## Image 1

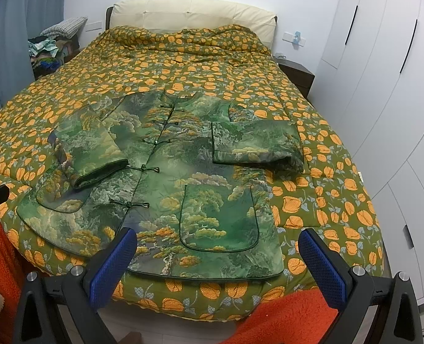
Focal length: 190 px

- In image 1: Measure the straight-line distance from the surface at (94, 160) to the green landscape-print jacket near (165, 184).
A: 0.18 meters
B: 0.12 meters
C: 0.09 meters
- A: 0.18 meters
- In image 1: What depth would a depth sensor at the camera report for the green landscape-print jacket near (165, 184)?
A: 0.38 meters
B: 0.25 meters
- A: 0.38 meters
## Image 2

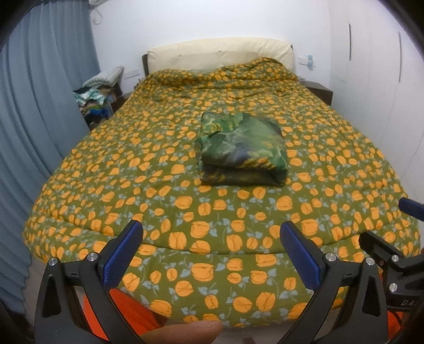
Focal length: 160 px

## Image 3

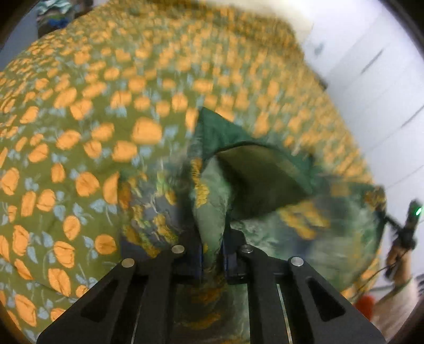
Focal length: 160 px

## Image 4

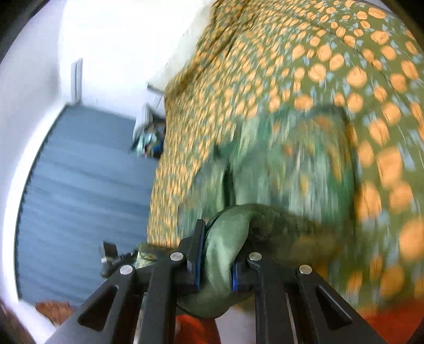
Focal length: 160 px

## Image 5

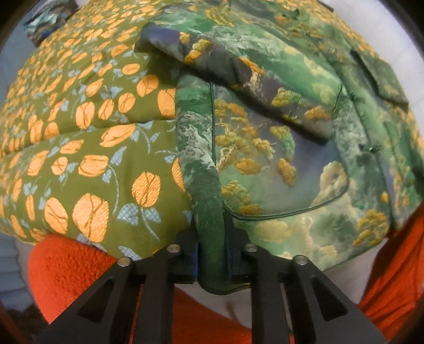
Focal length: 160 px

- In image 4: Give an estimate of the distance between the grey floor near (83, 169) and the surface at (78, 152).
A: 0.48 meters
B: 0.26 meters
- B: 0.26 meters
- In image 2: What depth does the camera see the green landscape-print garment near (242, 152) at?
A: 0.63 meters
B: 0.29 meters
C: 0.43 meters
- C: 0.43 meters
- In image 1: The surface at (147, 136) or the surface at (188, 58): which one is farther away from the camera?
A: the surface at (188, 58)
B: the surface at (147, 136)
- A: the surface at (188, 58)
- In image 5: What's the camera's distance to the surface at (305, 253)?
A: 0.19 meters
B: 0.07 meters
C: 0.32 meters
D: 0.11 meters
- D: 0.11 meters
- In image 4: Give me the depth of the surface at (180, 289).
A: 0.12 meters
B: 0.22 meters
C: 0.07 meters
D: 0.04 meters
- C: 0.07 meters
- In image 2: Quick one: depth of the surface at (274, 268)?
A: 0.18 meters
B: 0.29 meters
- B: 0.29 meters
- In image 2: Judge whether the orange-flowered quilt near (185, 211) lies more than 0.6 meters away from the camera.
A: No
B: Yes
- A: No
